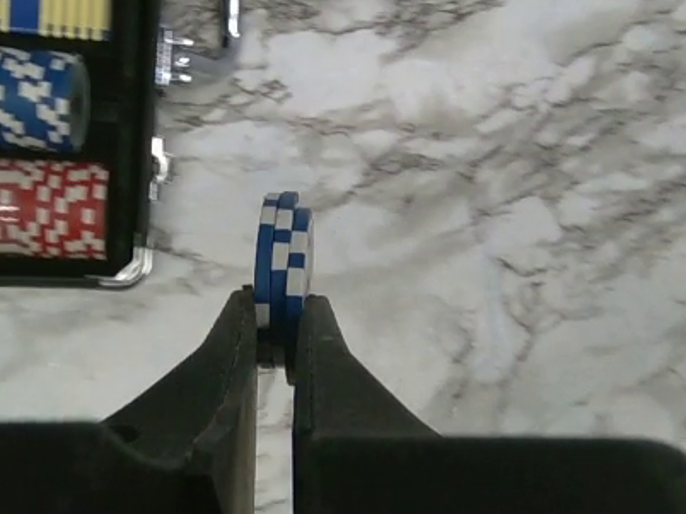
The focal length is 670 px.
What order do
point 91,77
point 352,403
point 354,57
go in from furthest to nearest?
point 354,57
point 91,77
point 352,403

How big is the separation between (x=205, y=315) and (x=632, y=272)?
23.4cm

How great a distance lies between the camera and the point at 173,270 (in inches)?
12.26

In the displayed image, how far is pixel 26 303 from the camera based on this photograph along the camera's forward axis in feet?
0.970

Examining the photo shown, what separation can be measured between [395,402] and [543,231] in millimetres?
292

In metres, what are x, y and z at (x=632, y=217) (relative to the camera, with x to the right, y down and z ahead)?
(0.159, -0.022, 0.373)

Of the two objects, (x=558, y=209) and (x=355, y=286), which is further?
(x=558, y=209)

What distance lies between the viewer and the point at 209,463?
0.061 meters

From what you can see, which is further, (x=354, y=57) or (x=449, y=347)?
(x=449, y=347)

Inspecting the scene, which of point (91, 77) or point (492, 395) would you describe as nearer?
point (91, 77)

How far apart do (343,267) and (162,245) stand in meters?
0.088

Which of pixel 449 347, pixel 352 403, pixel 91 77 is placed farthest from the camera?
pixel 449 347

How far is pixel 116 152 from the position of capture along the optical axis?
26.6 cm

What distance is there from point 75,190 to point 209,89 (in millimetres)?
86

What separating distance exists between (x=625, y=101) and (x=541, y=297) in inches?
4.59

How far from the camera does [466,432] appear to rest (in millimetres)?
359

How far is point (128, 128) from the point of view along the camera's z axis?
0.873 feet

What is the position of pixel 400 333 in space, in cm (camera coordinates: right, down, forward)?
(2.9, 3.9, 34.4)

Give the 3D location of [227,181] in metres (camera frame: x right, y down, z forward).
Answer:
(-0.055, -0.036, 0.314)

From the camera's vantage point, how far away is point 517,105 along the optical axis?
1.146ft

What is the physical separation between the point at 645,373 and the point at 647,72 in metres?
0.167

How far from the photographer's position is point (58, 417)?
0.304 m

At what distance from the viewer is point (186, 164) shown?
308mm
